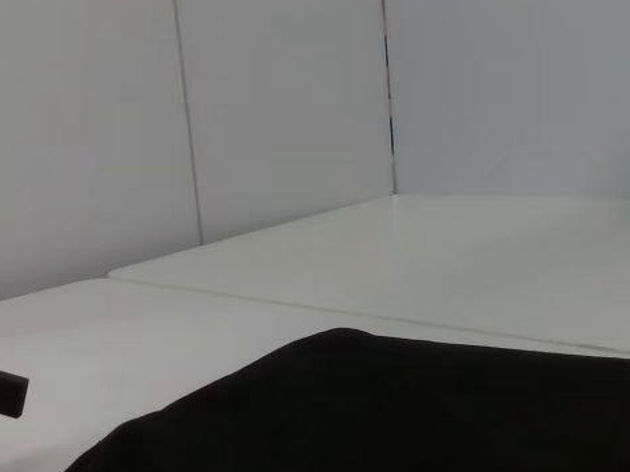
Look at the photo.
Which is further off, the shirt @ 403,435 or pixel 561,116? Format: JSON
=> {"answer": "pixel 561,116"}
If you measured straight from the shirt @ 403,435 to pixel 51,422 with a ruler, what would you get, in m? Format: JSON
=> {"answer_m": 0.213}
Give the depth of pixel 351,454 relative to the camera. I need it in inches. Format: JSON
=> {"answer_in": 16.0}
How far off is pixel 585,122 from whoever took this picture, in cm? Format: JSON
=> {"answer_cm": 108.5}
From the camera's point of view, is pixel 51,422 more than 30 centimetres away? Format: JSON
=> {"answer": true}
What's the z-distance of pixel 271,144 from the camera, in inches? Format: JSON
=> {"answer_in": 44.8}
